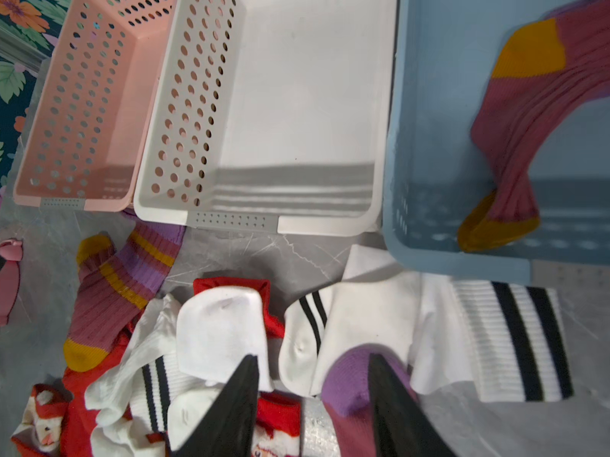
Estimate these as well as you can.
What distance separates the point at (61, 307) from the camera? 37.1 cm
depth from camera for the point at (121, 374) 23.8 cm
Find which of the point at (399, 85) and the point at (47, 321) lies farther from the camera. the point at (47, 321)
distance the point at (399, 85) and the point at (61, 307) 49.7 cm
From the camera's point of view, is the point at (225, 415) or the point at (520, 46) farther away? the point at (520, 46)
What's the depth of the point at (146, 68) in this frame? 38.4 cm
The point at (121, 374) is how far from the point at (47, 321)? 24.9 cm
